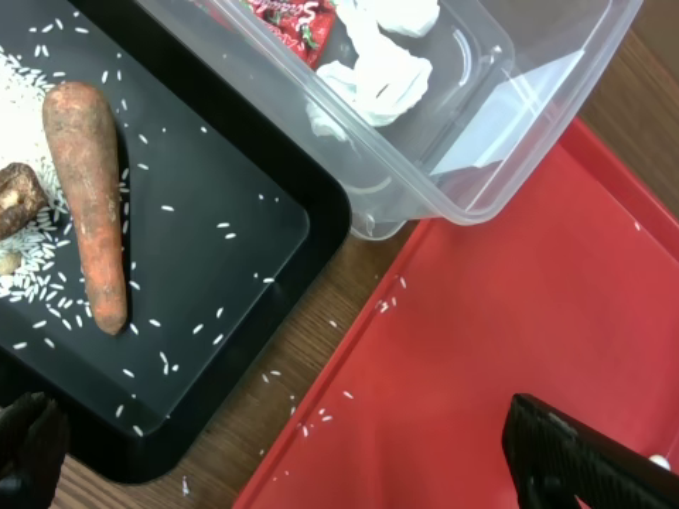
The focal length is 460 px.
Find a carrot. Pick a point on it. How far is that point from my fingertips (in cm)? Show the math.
Where the fingertips would meet: pixel (280, 418), depth: about 9.5 cm
Carrot: pixel (78, 120), depth: about 21.9 cm
Ahead = object depth - fingertip depth = 21.9 - 9.5 = 12.4 cm
Right of the fingertips: about -9.8 cm
Down from the fingertips: about -9.9 cm
Total distance = sqrt(ahead^2 + right^2 + down^2) = sqrt(12.4^2 + (-9.8)^2 + (-9.9)^2) = 18.6 cm
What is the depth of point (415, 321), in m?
0.301
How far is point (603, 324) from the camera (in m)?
0.344
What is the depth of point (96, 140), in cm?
22.4
